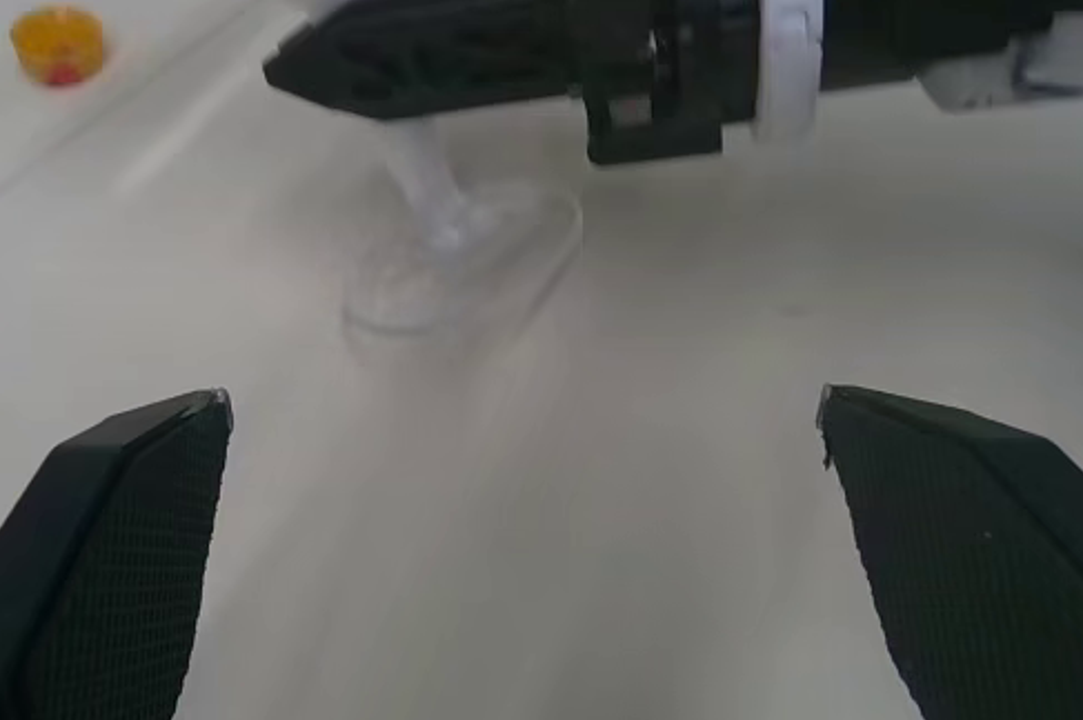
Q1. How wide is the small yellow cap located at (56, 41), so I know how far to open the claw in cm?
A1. 2.9

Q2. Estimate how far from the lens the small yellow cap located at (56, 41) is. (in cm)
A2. 30.1

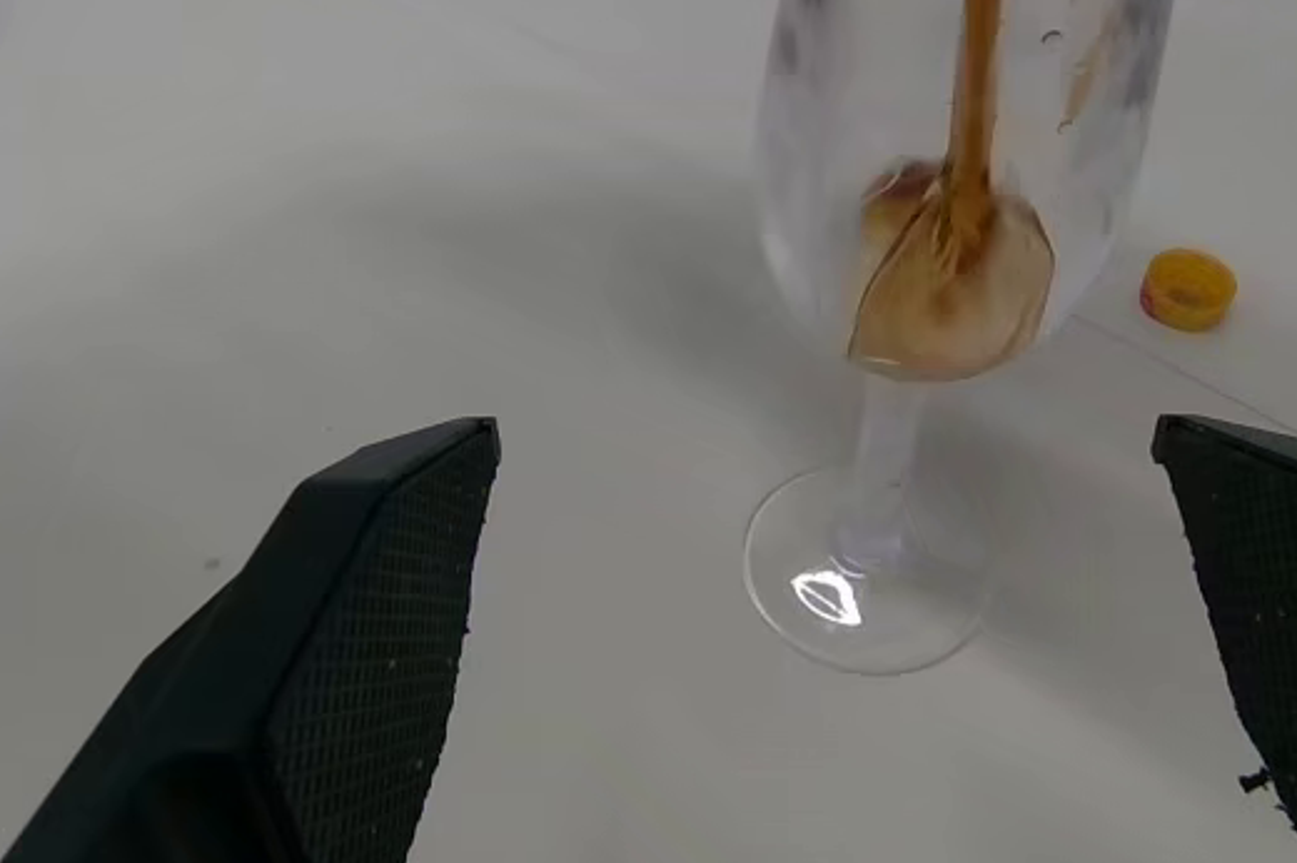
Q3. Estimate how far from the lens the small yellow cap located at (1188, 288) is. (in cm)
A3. 34.3

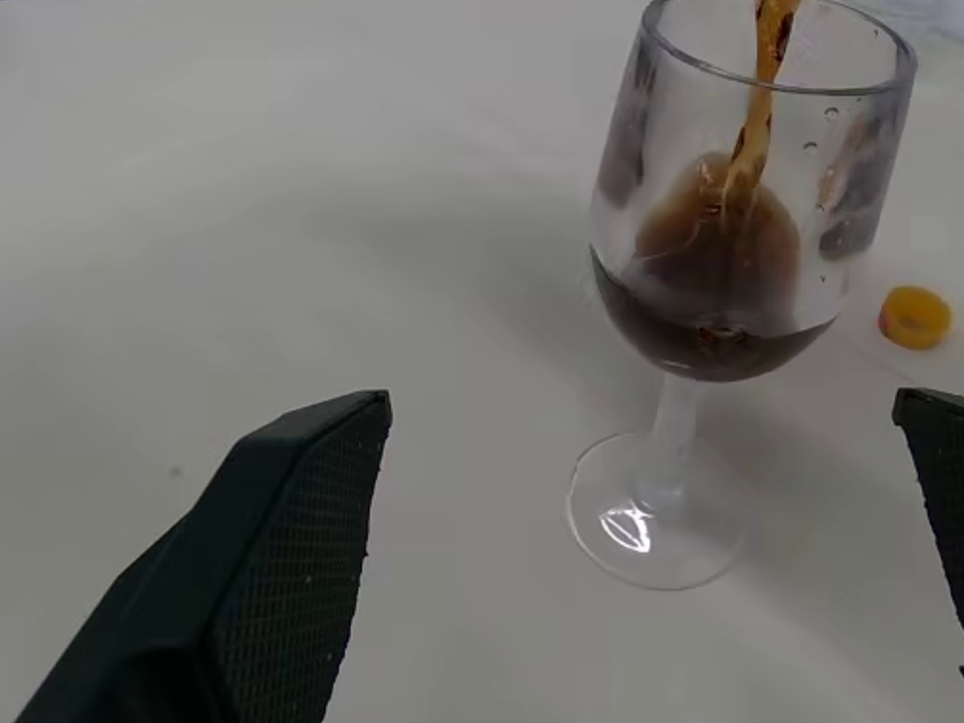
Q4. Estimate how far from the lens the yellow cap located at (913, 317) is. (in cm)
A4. 34.8

